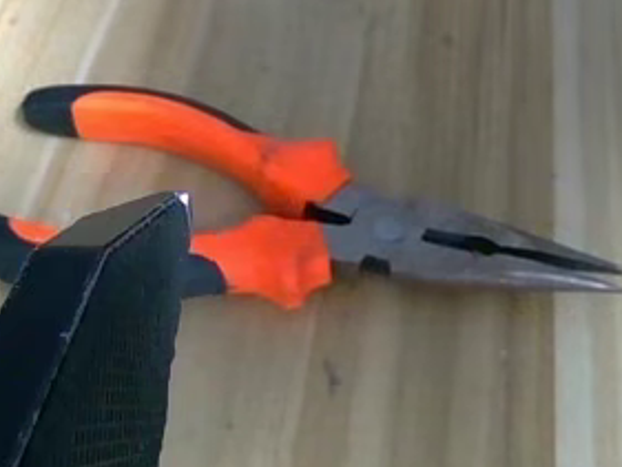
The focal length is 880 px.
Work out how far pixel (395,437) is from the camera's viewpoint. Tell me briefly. Pixel (395,437) appears at a camera distance of 0.19 meters.
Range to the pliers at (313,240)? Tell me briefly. The distance between the lens and the pliers at (313,240) is 0.21 meters.
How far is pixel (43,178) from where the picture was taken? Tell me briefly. Seen from the camera, pixel (43,178) lies at a depth of 0.23 meters.
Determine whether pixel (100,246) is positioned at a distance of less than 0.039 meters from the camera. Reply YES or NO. NO
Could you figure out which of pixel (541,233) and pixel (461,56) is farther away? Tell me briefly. Of pixel (541,233) and pixel (461,56), the more remote from the camera is pixel (461,56).
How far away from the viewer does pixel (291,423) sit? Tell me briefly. The estimated depth of pixel (291,423) from the camera is 0.19 meters.
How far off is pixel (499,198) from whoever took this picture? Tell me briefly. The z-distance from the camera to pixel (499,198) is 0.22 meters.
